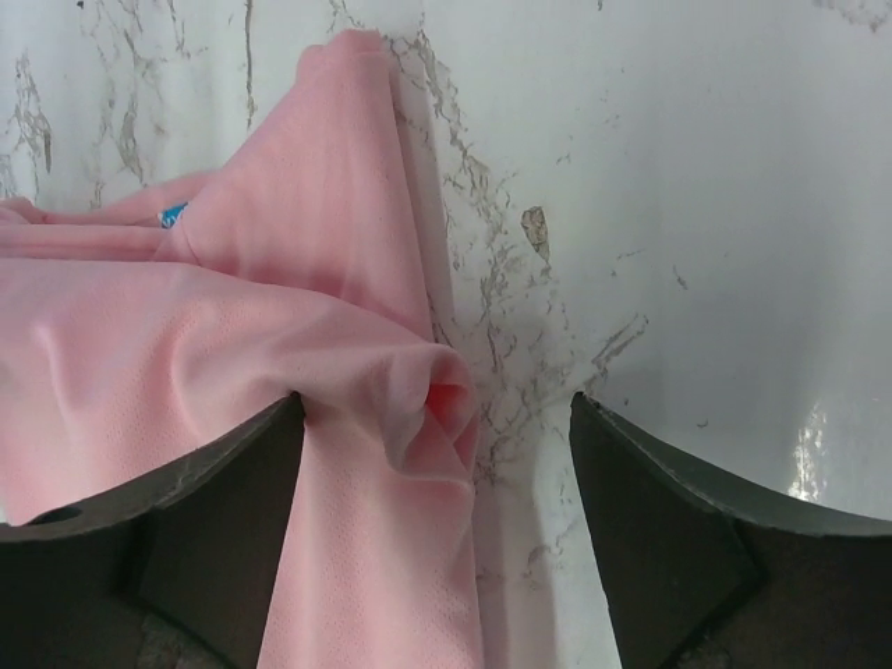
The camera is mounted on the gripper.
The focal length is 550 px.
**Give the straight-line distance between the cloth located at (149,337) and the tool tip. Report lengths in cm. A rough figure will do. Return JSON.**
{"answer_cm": 9}

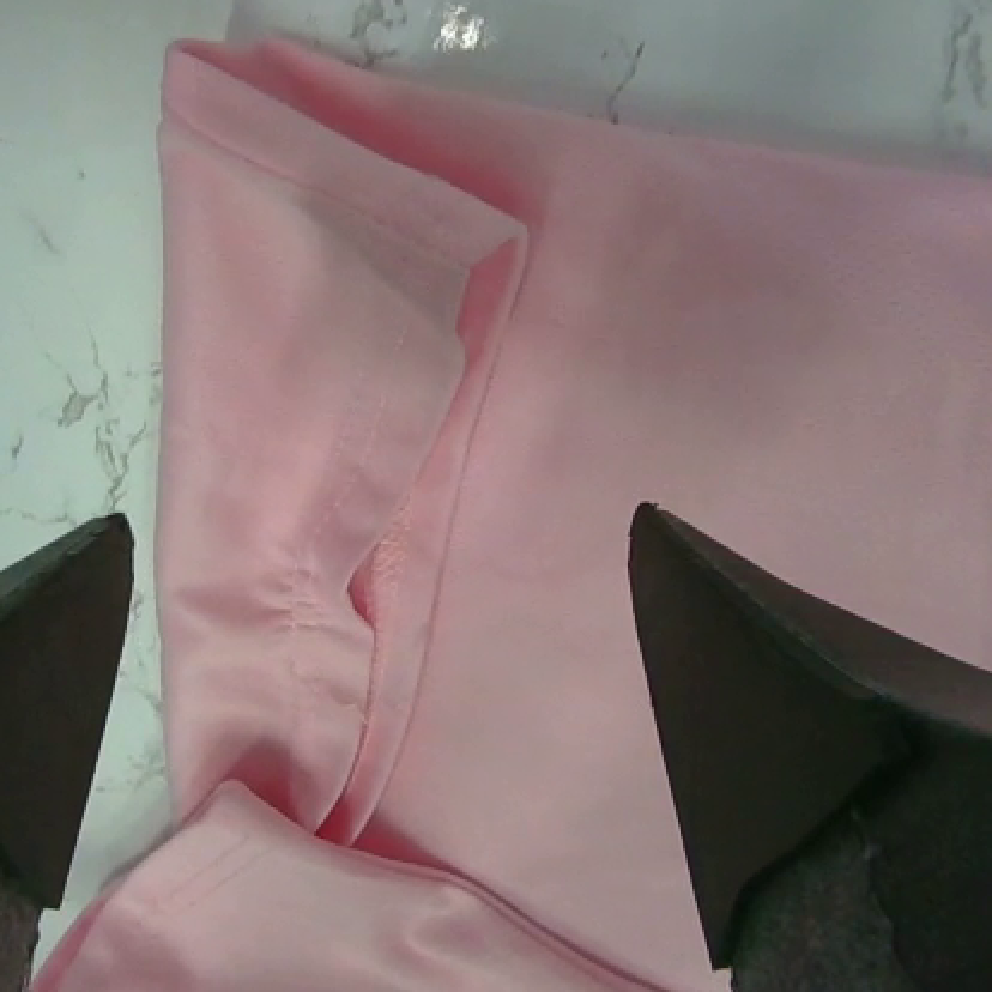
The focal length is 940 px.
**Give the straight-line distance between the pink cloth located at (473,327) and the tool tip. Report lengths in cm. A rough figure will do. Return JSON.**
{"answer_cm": 5}

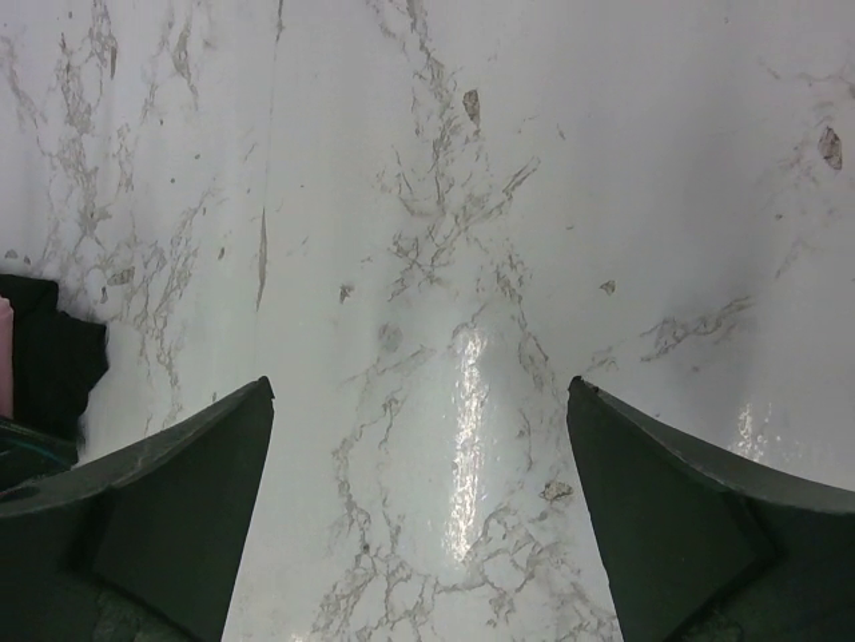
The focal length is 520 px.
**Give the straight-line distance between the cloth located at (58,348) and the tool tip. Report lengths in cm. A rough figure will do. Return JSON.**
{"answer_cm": 29}

